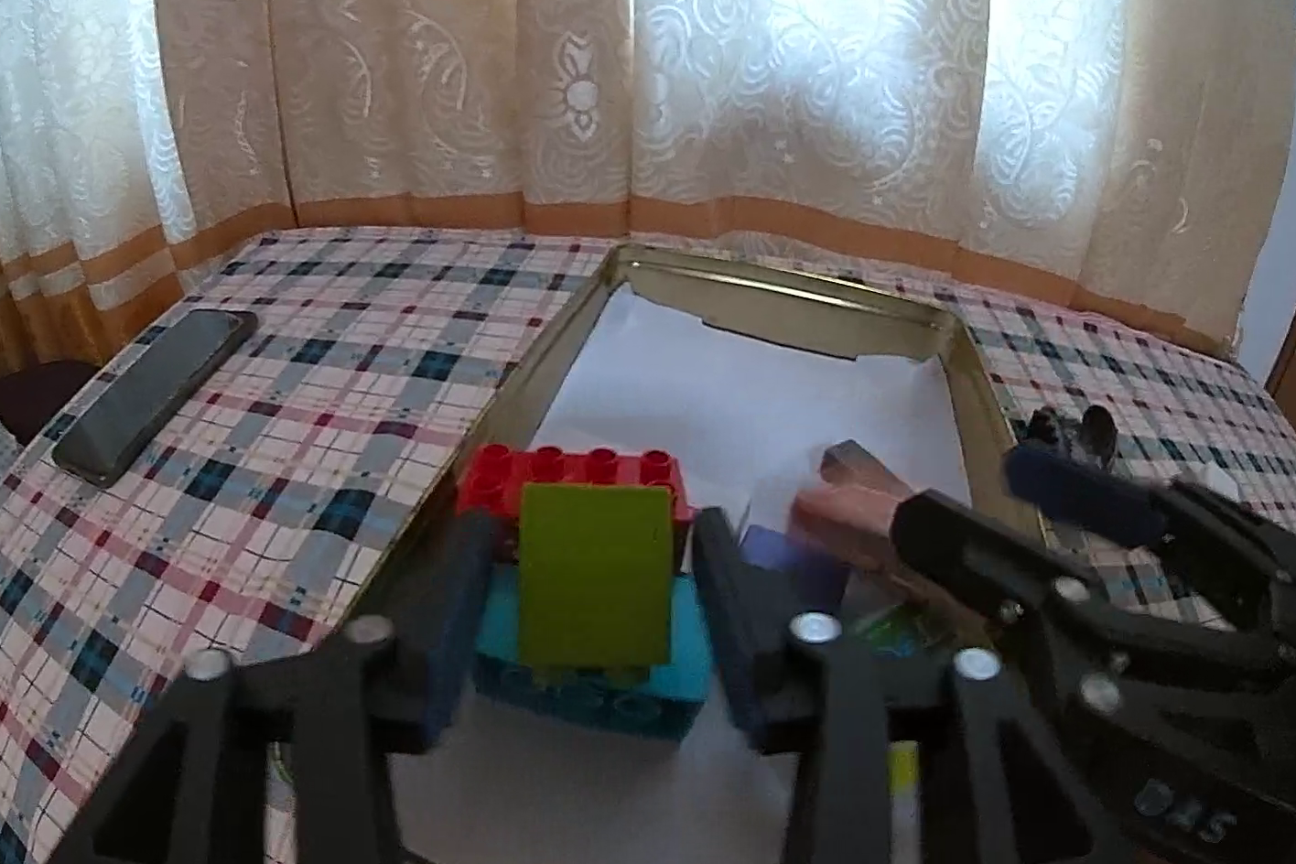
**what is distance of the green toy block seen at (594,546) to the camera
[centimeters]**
10.4 cm

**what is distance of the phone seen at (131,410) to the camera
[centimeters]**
24.5 cm

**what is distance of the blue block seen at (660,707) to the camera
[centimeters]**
12.3 cm

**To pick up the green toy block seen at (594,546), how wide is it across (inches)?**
1.2 in

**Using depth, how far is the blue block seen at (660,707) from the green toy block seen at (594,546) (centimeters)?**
5.7 cm

